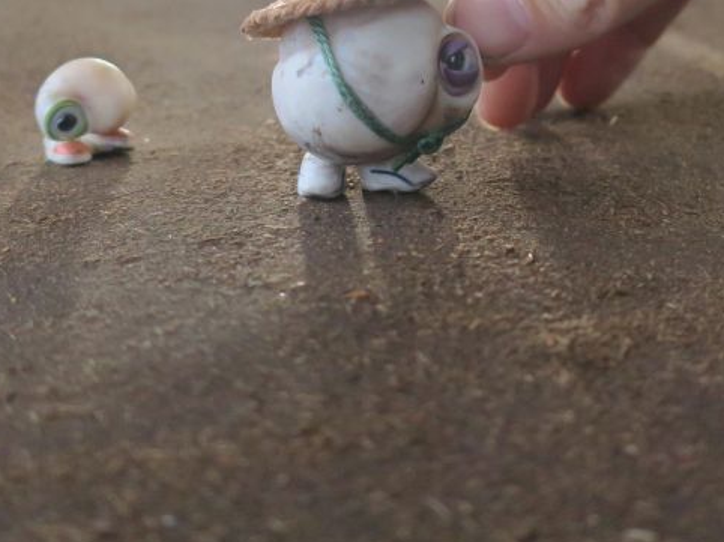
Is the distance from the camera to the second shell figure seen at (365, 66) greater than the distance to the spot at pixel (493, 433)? Yes
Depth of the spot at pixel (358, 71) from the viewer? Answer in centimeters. Roughly 26.9 cm
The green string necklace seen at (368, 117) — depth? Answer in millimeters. Roughly 272 mm
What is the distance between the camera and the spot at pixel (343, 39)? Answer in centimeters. Roughly 27.0 cm
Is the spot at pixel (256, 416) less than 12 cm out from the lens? No
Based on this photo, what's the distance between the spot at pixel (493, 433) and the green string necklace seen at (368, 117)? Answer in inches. Roughly 2.7 in
